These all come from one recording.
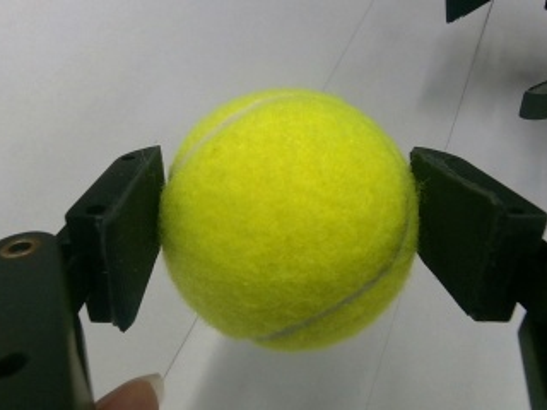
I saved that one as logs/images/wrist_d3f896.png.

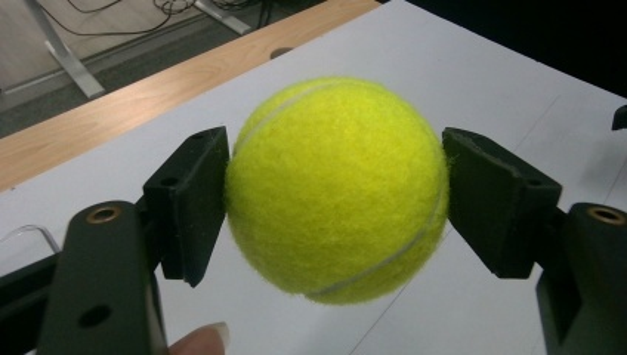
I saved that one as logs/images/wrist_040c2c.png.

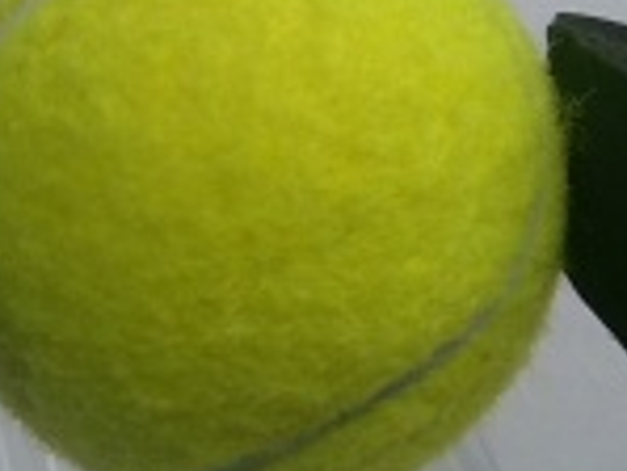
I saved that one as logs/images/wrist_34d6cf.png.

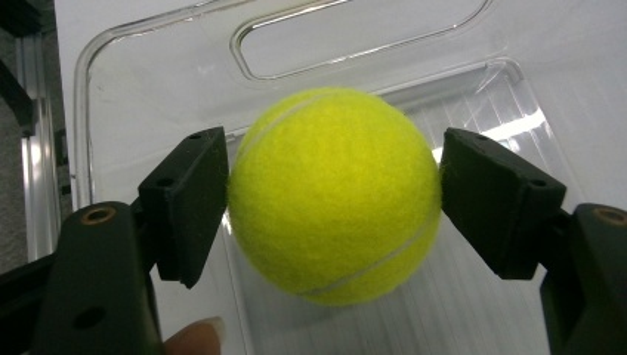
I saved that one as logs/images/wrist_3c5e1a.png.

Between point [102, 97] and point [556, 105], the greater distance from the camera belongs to point [102, 97].
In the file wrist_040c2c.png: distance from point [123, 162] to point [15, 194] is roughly 8.9cm
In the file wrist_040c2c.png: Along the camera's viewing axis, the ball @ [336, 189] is 6.5cm out.
